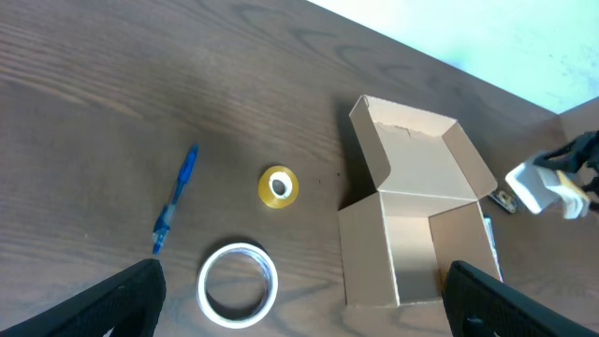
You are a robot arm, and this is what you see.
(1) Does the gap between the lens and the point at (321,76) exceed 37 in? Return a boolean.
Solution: false
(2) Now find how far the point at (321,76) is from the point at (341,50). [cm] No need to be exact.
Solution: about 9 cm
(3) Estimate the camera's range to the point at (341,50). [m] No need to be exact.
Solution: about 0.60 m
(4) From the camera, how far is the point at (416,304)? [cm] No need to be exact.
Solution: about 46 cm
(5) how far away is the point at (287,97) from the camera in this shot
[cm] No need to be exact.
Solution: about 50 cm
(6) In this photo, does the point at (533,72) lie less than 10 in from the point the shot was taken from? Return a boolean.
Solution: false
